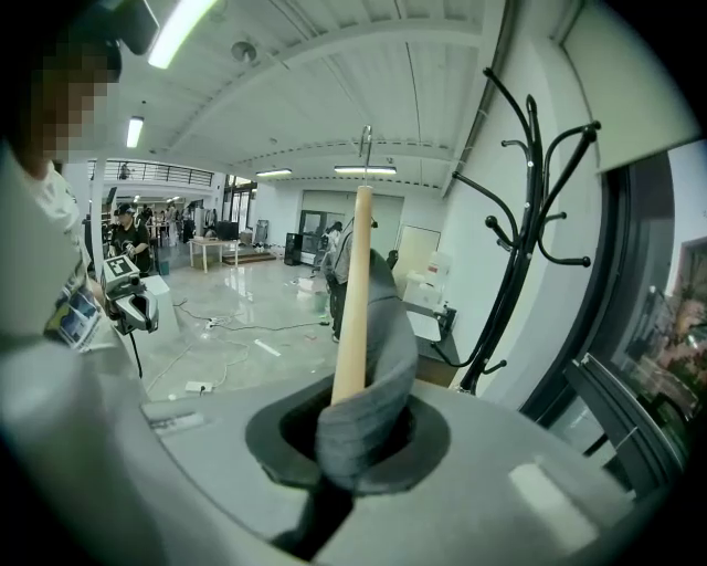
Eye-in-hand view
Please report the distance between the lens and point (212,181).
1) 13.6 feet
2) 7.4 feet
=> 1
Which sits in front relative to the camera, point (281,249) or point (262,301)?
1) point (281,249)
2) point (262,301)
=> 2
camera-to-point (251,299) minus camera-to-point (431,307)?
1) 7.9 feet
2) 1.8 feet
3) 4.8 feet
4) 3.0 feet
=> 2
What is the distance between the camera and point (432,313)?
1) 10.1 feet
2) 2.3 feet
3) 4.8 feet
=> 3
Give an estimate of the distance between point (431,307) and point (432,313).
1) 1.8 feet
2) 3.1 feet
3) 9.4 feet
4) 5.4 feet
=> 1
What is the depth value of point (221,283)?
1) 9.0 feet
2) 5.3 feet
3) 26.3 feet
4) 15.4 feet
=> 1
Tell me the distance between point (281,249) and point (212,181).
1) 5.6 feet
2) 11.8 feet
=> 2
